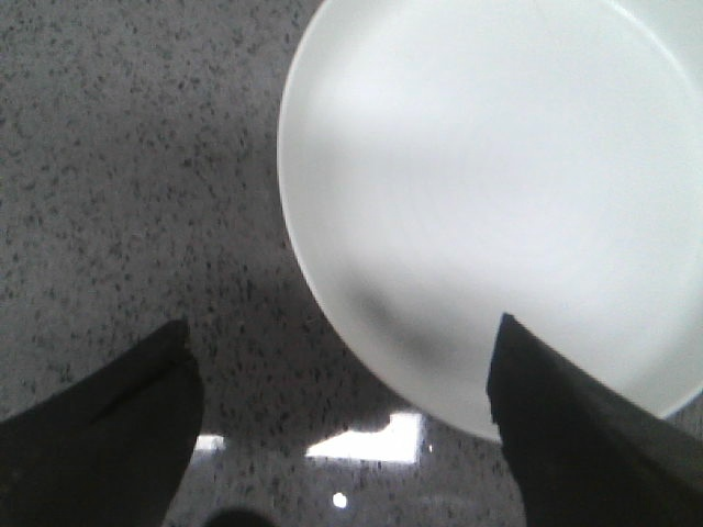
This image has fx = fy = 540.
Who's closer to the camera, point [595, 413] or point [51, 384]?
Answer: Point [595, 413]
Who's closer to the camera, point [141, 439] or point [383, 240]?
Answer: Point [141, 439]
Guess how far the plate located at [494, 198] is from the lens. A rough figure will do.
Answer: 205 millimetres
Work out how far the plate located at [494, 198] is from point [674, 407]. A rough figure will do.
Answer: 95 millimetres
